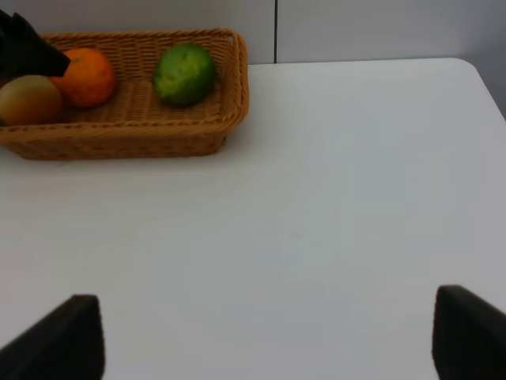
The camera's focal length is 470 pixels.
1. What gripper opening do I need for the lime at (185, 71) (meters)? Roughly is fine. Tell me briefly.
A grasp on the lime at (185, 71) requires a jaw opening of about 0.07 m.
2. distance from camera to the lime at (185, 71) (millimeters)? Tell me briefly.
The estimated depth of the lime at (185, 71) from the camera is 559 mm.
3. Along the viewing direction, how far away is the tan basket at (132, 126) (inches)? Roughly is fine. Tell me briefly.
From the lens, the tan basket at (132, 126) is about 19 in away.
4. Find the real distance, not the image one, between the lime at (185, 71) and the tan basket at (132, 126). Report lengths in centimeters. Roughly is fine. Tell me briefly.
Straight-line distance, the lime at (185, 71) to the tan basket at (132, 126): 11 cm.
